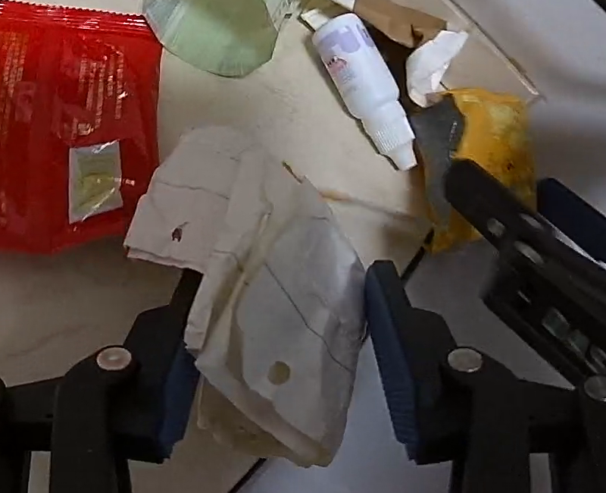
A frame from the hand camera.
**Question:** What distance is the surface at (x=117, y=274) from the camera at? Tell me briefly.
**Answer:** 0.153m.

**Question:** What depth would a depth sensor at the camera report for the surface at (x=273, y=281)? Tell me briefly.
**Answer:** Close to 0.106m.

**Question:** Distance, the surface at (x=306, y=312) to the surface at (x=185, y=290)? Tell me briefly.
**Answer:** About 0.029m apart.

